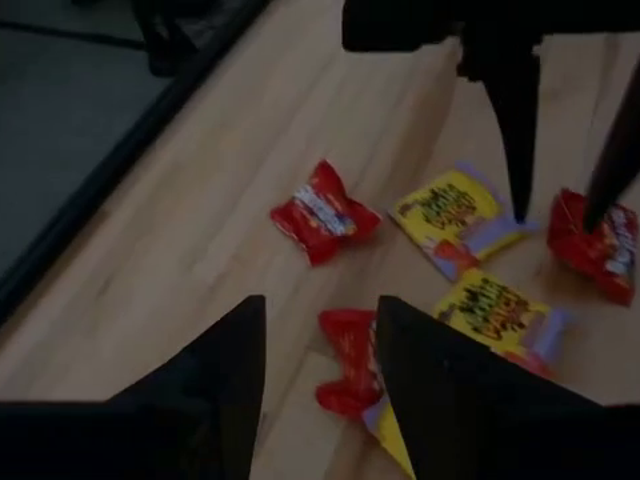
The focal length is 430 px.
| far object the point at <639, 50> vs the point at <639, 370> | the point at <639, 50> |
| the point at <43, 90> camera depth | 210 cm |
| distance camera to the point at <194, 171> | 41 cm |
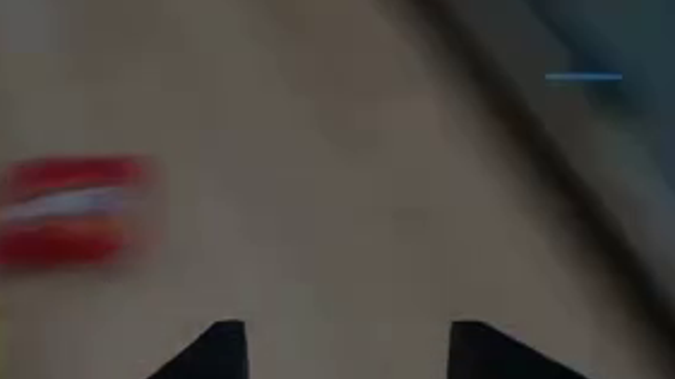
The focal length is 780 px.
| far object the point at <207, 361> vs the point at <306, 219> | the point at <306, 219> |
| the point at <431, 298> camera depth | 37 cm |
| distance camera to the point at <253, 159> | 40 cm |
